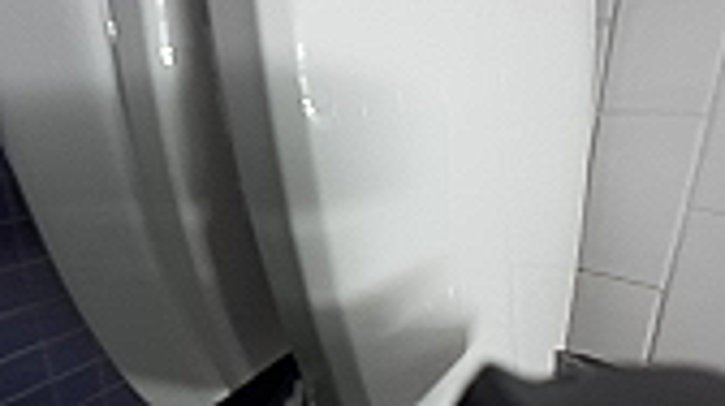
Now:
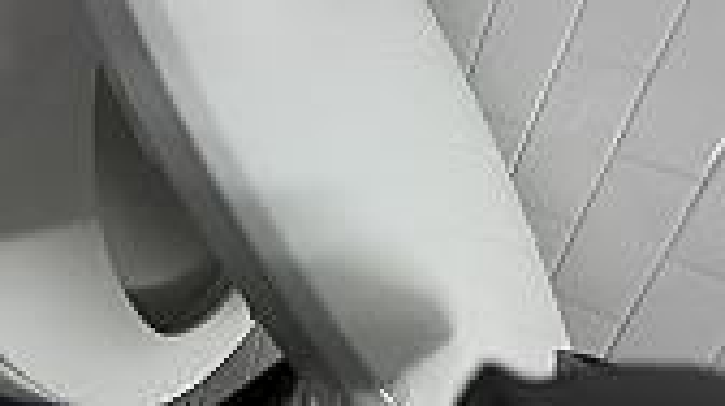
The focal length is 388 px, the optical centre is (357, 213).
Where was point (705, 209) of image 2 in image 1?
out of view
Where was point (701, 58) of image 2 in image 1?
out of view
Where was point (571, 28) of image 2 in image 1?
out of view
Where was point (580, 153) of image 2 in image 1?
out of view
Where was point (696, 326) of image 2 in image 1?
out of view
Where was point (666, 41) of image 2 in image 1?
out of view
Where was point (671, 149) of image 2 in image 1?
out of view
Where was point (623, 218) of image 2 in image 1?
out of view
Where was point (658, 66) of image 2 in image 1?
out of view
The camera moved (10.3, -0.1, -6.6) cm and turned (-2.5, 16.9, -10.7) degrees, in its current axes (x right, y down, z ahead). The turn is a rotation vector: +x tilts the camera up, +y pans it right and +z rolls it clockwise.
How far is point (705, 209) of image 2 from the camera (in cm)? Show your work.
Match in image 1: out of view, so can't triangulate
Depth by eye ≈ 35.8 cm
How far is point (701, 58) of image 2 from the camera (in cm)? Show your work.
Match in image 1: out of view, so can't triangulate
Depth by eye ≈ 33.4 cm
